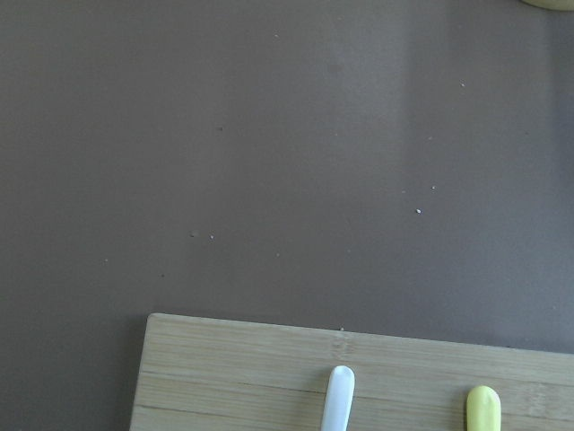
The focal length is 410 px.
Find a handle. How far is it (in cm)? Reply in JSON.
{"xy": [342, 381], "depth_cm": 28.0}
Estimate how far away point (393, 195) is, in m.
0.337
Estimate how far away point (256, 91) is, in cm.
36.6
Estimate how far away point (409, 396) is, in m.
0.285
